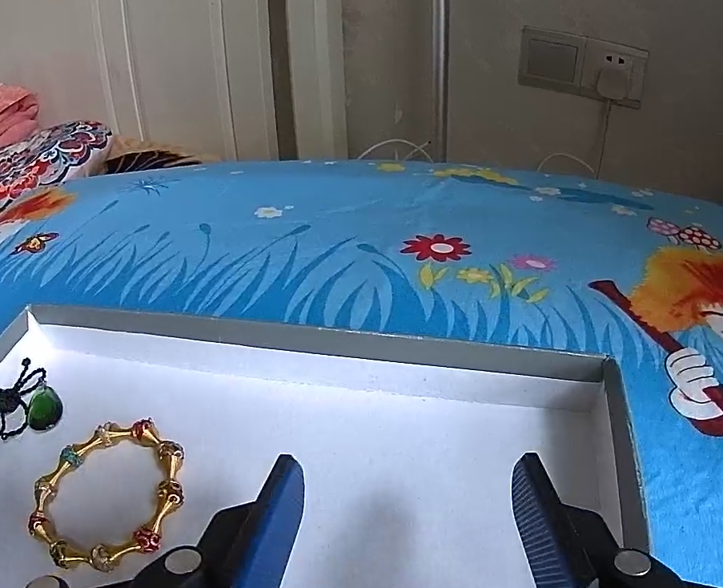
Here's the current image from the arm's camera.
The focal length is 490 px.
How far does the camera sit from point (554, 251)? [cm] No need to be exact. 30 cm
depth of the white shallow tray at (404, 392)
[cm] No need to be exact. 20 cm
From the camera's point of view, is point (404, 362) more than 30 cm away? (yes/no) no
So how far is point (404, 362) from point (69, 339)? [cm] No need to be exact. 18 cm
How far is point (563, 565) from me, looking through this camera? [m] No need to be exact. 0.07 m
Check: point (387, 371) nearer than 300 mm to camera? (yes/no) yes
